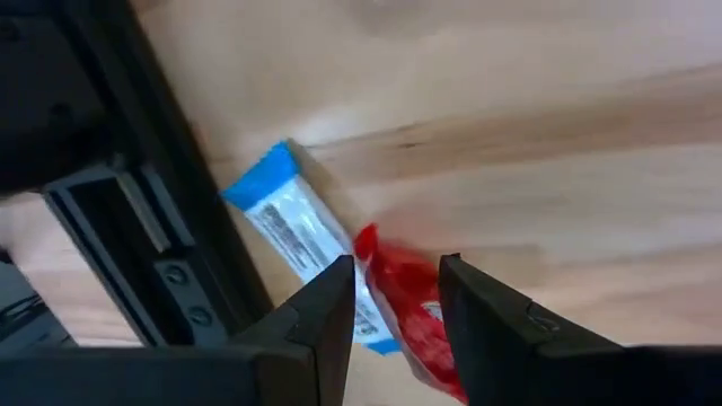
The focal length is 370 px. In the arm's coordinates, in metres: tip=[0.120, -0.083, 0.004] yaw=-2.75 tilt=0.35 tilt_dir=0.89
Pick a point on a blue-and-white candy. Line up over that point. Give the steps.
Blue-and-white candy: pixel (292, 230)
Going straight down, the gripper lands at: (413, 227)
Error right in the image: about -0.044 m
Error up in the image: about -0.005 m
Image right, in the arm's axes = (cos(yaw), sin(yaw)) = (cos(-2.75), sin(-2.75)) = (-0.924, -0.382)
Image up, in the arm's axes = (-sin(yaw), cos(yaw)) = (0.382, -0.924)
Move = error right * image right + error up * image up = -0.044 * (-0.924, -0.382) + (-0.005) * (0.382, -0.924) = (0.039, 0.021) m
Target = tip + move = (0.120, -0.083) + (0.039, 0.021) = (0.159, -0.062) m
Length of the move = sqrt(0.039^2 + 0.021^2) = 0.044 m
Lined up before the move (within 0.02 m)? 0.044 >= 0.02, so no
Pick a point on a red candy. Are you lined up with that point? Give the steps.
Red candy: pixel (407, 310)
Going straight down, the gripper lands at: (413, 227)
Error right in the image: about 0.003 m
Error up in the image: about -0.021 m
Image right, in the arm's axes = (cos(yaw), sin(yaw)) = (cos(-2.75), sin(-2.75)) = (-0.924, -0.382)
Image up, in the arm's axes = (-sin(yaw), cos(yaw)) = (0.382, -0.924)
Move = error right * image right + error up * image up = 0.003 * (-0.924, -0.382) + (-0.021) * (0.382, -0.924) = (-0.011, 0.018) m
Target = tip + move = (0.120, -0.083) + (-0.011, 0.018) = (0.109, -0.065) m
Length of the move = sqrt((-0.011)^2 + 0.018^2) = 0.021 m
Lined up (within 0.02 m)? 0.021 >= 0.02, so no
